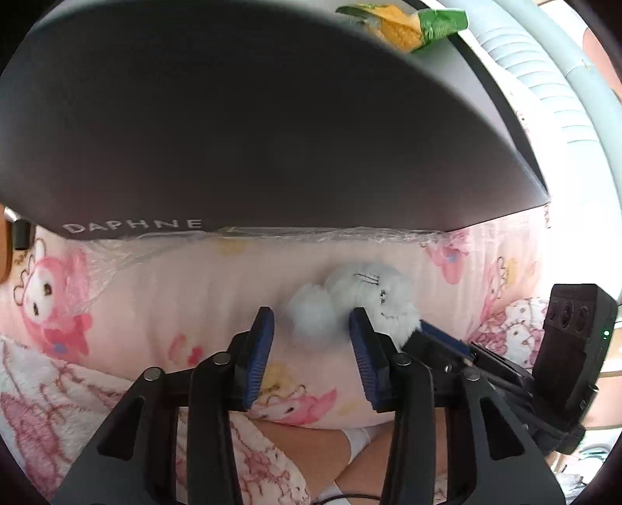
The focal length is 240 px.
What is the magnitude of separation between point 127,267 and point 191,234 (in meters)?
0.06

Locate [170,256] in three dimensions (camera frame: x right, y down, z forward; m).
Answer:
(-0.105, 0.001, 0.160)

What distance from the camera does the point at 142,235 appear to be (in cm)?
14.8

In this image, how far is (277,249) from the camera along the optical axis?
18.7 cm

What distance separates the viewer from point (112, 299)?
0.449ft

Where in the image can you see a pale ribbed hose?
(544, 97)

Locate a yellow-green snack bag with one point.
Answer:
[408, 23]

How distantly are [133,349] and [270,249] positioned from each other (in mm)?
139

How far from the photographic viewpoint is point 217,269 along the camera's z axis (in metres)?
0.17

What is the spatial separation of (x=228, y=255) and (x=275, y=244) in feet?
0.12

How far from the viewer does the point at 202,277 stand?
6.55 inches

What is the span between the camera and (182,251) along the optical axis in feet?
0.54

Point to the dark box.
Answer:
(271, 116)

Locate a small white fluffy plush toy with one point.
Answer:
(350, 306)

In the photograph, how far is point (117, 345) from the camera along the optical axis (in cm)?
13.0

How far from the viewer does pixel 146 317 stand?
147mm

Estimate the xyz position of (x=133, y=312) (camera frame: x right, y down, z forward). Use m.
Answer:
(-0.135, 0.044, 0.143)

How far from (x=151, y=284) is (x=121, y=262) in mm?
33
